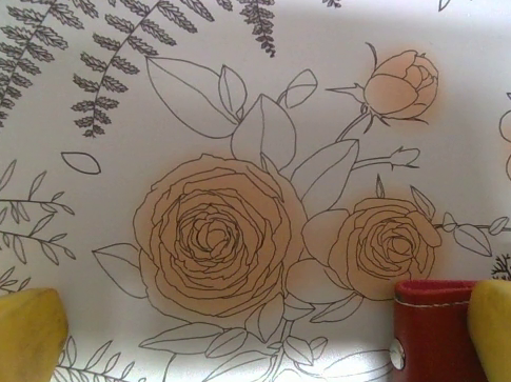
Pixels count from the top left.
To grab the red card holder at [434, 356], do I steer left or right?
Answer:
right
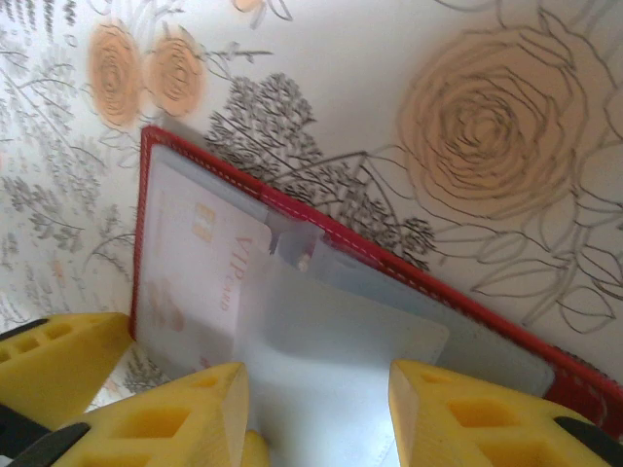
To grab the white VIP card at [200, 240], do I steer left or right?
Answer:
left
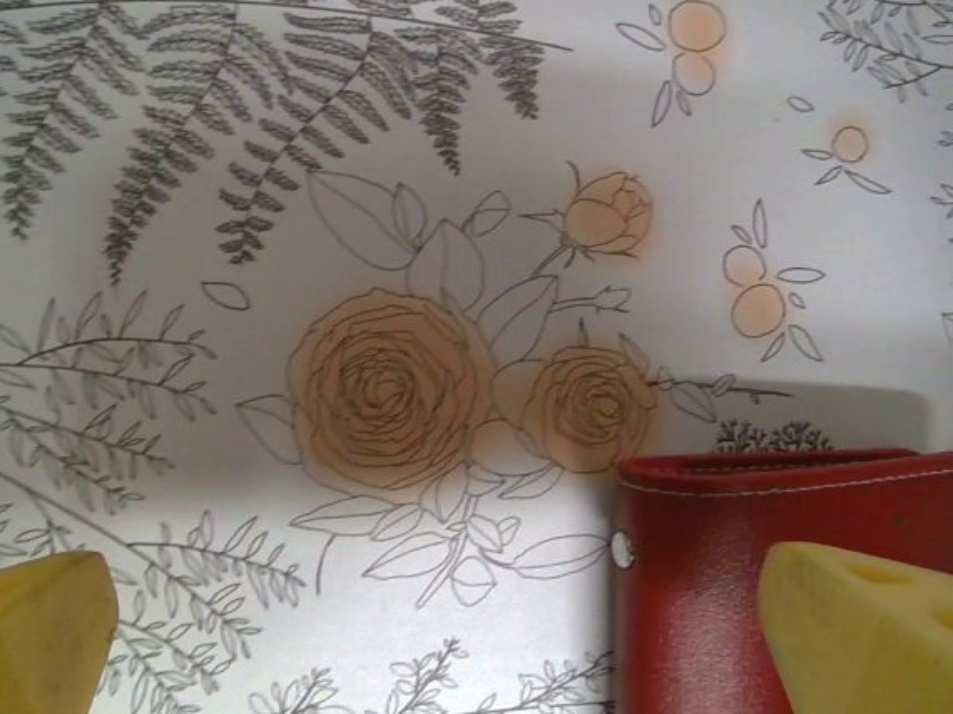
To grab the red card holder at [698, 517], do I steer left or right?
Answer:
right
